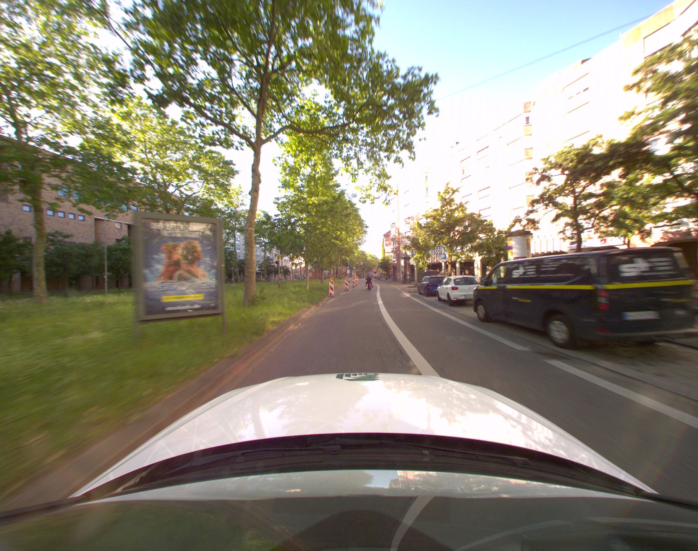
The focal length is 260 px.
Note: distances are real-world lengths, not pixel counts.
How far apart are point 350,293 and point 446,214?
1114 cm

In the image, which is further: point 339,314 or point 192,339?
point 339,314

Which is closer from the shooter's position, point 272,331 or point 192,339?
point 192,339

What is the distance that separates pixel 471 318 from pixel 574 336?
415 cm

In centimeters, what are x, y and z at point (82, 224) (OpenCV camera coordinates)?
(-4359, -780, 4189)

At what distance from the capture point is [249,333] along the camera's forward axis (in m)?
5.77

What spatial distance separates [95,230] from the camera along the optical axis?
44.8m

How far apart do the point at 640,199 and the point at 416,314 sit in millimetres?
12234

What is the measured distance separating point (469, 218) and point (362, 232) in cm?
2205

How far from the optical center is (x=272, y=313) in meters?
8.21

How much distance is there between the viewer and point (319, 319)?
9.23 m

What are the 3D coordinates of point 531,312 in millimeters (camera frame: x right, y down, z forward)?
(4172, 893, 6125)

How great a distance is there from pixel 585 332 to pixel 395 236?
52.8 metres

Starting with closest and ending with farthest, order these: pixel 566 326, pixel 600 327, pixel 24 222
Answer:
pixel 600 327
pixel 566 326
pixel 24 222

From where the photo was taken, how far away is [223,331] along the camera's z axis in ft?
17.9

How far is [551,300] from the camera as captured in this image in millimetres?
5512

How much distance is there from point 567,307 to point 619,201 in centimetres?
1208

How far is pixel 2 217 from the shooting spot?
110 feet

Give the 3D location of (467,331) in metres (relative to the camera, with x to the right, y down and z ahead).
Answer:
(3.06, 1.53, 7.03)

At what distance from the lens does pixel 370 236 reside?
2098 inches

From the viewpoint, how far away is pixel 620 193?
13475mm

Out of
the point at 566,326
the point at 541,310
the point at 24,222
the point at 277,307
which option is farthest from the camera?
the point at 24,222

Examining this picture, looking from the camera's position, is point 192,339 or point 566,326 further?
point 566,326
